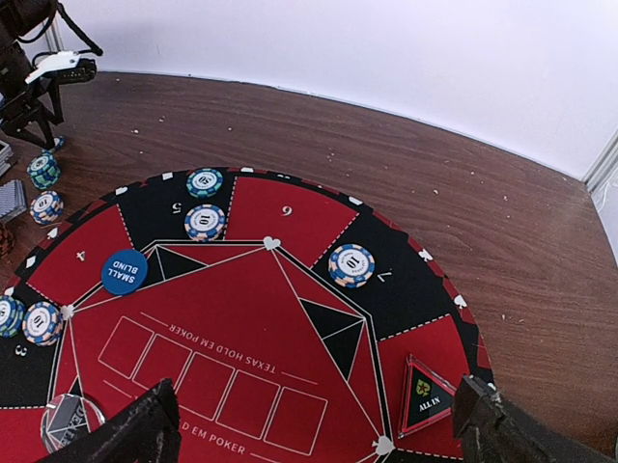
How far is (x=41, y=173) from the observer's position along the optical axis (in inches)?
12.08

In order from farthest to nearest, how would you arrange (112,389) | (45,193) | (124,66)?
(124,66) > (45,193) > (112,389)

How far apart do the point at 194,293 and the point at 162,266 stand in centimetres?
4.3

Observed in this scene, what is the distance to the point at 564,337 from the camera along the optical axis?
27.0 centimetres

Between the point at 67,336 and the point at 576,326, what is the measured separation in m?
0.520

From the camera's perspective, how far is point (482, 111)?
475 millimetres

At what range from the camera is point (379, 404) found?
0.224 m

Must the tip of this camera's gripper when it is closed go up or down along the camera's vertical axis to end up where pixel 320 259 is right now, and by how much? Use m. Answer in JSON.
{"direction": "up", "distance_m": 0.026}

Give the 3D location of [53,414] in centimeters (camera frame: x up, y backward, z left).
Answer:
(-14.6, -17.2, 20.5)

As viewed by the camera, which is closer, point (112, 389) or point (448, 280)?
point (112, 389)

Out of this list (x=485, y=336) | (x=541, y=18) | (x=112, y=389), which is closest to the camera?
(x=112, y=389)

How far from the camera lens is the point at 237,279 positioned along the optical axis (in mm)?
280

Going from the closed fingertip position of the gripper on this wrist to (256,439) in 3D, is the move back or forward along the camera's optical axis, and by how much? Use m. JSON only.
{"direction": "forward", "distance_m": 0.107}

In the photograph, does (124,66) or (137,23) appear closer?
(137,23)

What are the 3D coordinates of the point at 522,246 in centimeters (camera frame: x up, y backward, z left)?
(-2.1, -34.5, -25.6)

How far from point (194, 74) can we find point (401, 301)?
53.7 centimetres

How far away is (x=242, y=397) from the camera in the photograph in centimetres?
21.7

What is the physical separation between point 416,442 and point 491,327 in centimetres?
13.4

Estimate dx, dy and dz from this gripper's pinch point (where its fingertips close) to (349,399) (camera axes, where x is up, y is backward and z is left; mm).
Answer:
(-75, -133, -25)

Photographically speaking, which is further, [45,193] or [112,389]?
[45,193]

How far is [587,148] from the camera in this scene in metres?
0.448

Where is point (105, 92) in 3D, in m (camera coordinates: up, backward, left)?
(0.247, -0.473, 0.374)

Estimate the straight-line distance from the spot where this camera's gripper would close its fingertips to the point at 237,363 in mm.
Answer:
162

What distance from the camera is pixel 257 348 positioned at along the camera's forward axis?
9.59 inches

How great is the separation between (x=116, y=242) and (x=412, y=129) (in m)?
0.424

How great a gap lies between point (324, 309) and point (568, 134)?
533mm

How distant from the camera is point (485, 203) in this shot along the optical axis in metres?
0.384
